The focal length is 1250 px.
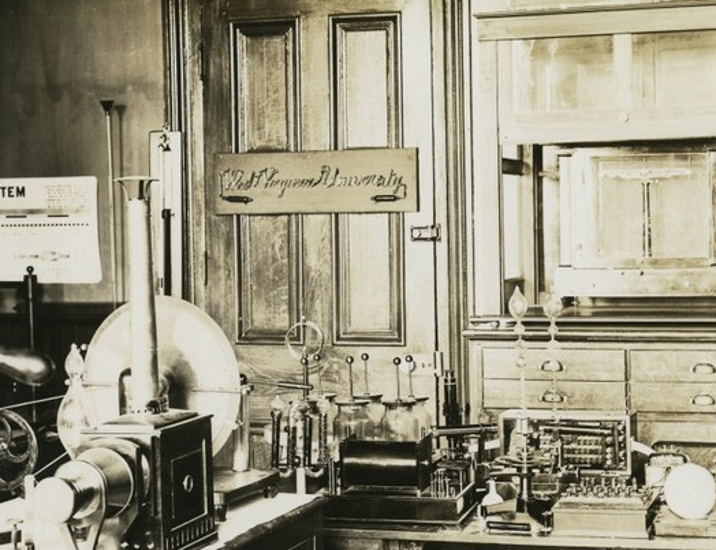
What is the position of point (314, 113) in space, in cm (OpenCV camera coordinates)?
(-18, -67, 523)

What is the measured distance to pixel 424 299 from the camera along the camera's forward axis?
5.11 meters

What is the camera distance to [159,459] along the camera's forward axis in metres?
2.77

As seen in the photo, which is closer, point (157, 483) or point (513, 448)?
point (157, 483)

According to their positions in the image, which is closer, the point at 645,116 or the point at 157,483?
the point at 157,483

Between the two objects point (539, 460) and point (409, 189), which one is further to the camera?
point (409, 189)

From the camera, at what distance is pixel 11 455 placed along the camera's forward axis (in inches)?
113

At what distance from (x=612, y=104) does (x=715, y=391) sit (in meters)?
1.11

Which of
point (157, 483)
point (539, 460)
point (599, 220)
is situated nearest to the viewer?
point (157, 483)

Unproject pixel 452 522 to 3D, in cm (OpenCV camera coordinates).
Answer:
(29, 75, 375)

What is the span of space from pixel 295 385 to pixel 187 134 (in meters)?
1.74

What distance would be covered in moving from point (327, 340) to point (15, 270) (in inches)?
64.1

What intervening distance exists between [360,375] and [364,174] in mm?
843

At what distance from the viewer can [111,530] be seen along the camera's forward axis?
2.71 m

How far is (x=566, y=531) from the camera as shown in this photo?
11.8 ft

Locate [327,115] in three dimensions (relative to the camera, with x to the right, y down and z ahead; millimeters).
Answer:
(-128, -667, 5211)

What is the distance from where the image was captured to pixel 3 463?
294cm

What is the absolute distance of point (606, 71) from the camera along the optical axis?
4.72 m

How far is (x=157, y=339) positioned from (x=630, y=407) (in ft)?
7.42

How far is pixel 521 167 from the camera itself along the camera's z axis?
503cm

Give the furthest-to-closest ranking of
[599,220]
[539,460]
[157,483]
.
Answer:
1. [599,220]
2. [539,460]
3. [157,483]

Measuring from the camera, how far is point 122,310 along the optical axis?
3.27 m

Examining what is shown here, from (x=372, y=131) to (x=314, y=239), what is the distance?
0.51m
